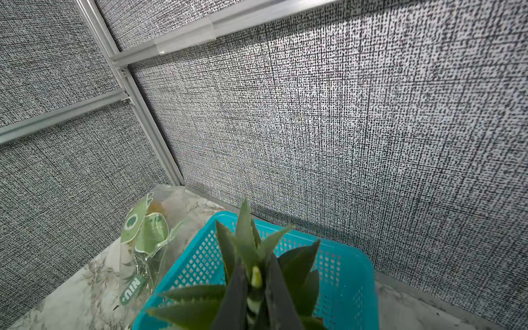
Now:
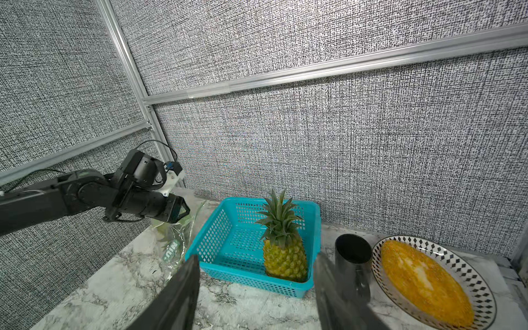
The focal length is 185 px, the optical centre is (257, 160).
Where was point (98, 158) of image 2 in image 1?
[53, 142]
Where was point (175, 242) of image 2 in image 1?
[137, 279]
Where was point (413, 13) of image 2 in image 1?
out of view
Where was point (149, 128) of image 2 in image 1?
[127, 100]
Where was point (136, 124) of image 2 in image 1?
[108, 94]
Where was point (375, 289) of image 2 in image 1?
out of view
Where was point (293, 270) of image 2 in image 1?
out of view
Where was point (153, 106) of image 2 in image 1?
[130, 70]
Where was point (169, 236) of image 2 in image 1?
[134, 264]
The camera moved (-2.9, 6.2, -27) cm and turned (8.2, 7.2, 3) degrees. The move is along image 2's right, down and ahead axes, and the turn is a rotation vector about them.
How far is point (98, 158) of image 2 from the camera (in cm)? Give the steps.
Same point in image 1: (53, 142)
Lens distortion: small
Corrected for the turn = (53, 142) rotated by (-8.2, -7.2, -3) degrees = (-7, 181)
Parallax in x = -7 - 98 = -105 px
Pixels from centre = -7 - 257 = -264 px
Depth = (focal length * move right - pixels from centre * move ahead) / parallax = (185 * (-2.9) - (-264) * (-27)) / (-105) = (-536.5 - 7128) / (-105) = -7664.5 / (-105) = 73.0 cm
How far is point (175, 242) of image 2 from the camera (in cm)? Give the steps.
Same point in image 1: (137, 279)
Lens distortion: small, but non-square pixels can throw off triangulation
Depth by eye ~ 60.4 cm
